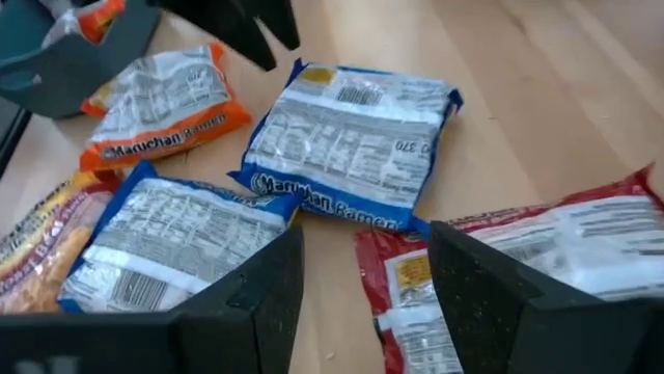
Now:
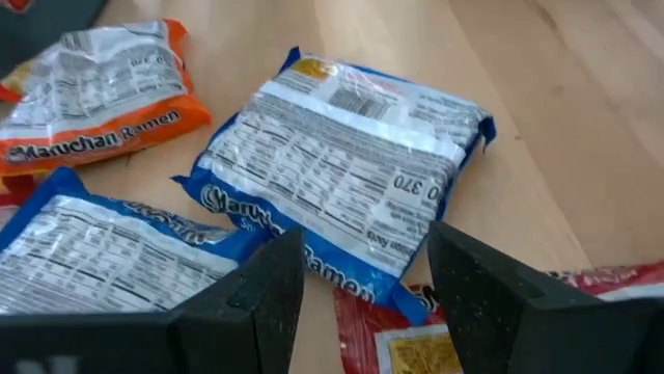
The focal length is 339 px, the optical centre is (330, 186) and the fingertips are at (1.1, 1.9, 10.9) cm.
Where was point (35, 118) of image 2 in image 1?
[120, 125]
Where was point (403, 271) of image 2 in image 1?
[414, 203]
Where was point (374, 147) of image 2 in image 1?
[376, 125]
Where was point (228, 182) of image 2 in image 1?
[272, 168]
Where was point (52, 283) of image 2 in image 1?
[154, 234]
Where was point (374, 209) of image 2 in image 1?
[384, 167]
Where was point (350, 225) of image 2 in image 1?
[369, 181]
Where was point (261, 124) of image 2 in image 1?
[288, 122]
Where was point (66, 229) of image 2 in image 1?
[157, 199]
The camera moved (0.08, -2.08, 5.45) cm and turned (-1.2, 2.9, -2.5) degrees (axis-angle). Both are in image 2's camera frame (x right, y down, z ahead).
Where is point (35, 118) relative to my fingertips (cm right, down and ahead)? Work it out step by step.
In image 1: (120, 125)
Lens distortion: small
Without the rotation = (120, 125) rotated by (1.2, -2.9, 2.5) degrees = (98, 106)
Disparity in x = 98 - 35 = 63 px
Pixels from centre = 98 - 330 = -232 px
Depth = (focal length · move right - pixels from centre · move ahead) / disparity = (339 · 0.08 - (-232) · 5.45) / 63 = (27.12 - (-1264.4)) / 63 = 1291.52 / 63 = 20.5 cm
Right of the camera ≈ -18.1 cm
Down from the camera ≈ -4.1 cm
From the fingertips = (right, down, depth) - fingertips = (-18.1, -4.1, 20.5) - (1.1, 1.9, 10.9) = (-19.2, -6.0, 9.6) cm
Is that point where the fingertips would close? no
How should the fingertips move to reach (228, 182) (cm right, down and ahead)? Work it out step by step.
In image 1: (272, 168)
Lens distortion: small
Without the rotation = (272, 168) rotated by (1.2, -2.9, 2.5) degrees = (255, 158)
Disparity in x = 255 - 228 = 27 px
Pixels from centre = 255 - 330 = -75 px
Depth = (focal length · move right - pixels from centre · move ahead) / disparity = (339 · 0.08 - (-75) · 5.45) / 27 = (27.12 - (-408.75)) / 27 = 435.87 / 27 = 16.1 cm
Right of the camera = (x - centre x) · depth / focal length = (228 - 330) · 16.1 / 339 = -4.8 cm
Down from the camera = (y - centre y) · depth / focal length = (182 - 186) · 16.1 / 339 = -0.2 cm
From the fingertips = (right, down, depth) - fingertips = (-4.8, -0.2, 16.1) - (1.1, 1.9, 10.9) = (-5.9, -2.1, 5.2) cm
Is that point where the fingertips would close? no
